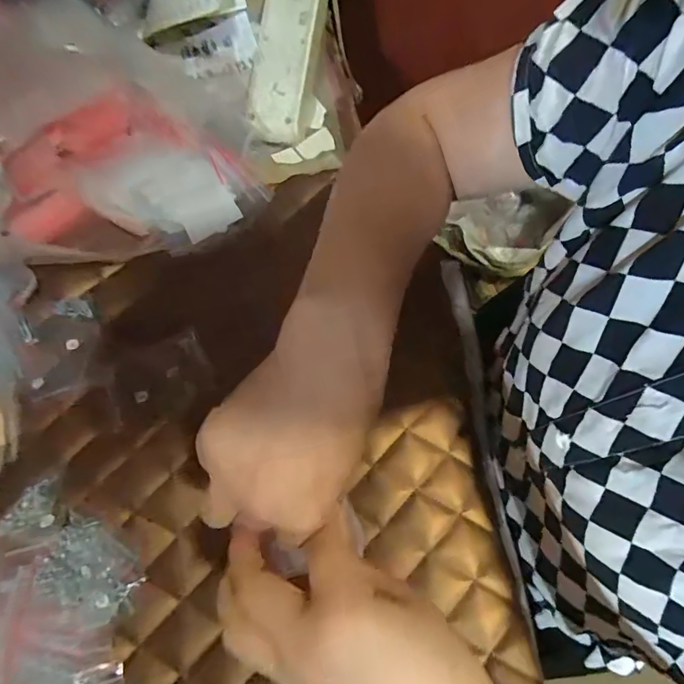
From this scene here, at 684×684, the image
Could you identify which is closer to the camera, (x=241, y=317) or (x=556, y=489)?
(x=556, y=489)

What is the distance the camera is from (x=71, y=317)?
49.4 centimetres

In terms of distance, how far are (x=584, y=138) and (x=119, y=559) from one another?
452 mm

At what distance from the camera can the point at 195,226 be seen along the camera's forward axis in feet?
1.69

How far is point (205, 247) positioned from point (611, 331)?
37.8cm

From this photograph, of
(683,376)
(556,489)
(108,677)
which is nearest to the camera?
(683,376)

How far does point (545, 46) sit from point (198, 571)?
444mm

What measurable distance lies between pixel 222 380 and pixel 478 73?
317 mm

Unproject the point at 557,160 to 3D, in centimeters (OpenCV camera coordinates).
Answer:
(13.2, -11.0, 27.3)

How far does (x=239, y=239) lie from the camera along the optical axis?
494 mm

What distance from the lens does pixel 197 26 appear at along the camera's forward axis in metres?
0.55

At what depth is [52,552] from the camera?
1.339 ft

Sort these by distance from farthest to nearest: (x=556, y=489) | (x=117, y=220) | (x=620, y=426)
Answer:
1. (x=117, y=220)
2. (x=556, y=489)
3. (x=620, y=426)

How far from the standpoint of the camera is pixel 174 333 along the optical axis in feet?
1.54

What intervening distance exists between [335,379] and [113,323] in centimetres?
32.1

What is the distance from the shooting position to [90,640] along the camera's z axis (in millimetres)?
372

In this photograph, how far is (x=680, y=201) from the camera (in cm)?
21.1

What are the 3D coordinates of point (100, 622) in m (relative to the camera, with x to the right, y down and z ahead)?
(-0.171, 0.206, 0.379)

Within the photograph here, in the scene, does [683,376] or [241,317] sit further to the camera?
[241,317]

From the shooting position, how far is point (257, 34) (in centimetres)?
55.7

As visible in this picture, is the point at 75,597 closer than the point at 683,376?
No

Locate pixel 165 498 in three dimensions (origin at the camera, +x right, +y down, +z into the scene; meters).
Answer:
(-0.141, 0.132, 0.426)

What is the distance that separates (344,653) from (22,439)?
38.8 centimetres
